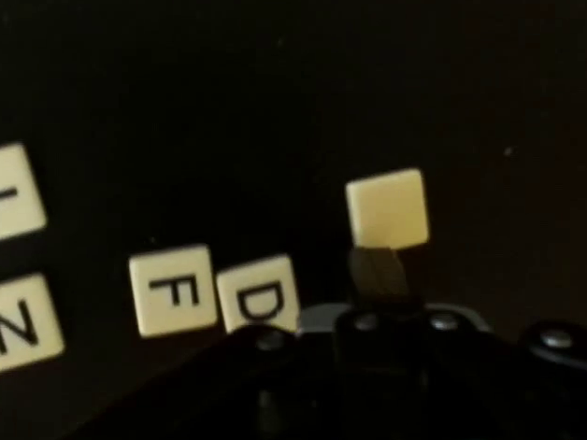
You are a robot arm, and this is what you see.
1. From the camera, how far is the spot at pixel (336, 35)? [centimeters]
The spot at pixel (336, 35) lies at roughly 16.1 centimeters from the camera.
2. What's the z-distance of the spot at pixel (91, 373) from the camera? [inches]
In camera coordinates, the spot at pixel (91, 373) has a depth of 6.5 inches.
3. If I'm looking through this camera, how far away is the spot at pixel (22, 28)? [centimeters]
In this image, the depth of the spot at pixel (22, 28) is roughly 14.3 centimeters.
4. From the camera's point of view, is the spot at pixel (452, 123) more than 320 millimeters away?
Nope.
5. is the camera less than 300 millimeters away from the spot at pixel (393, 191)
Yep.
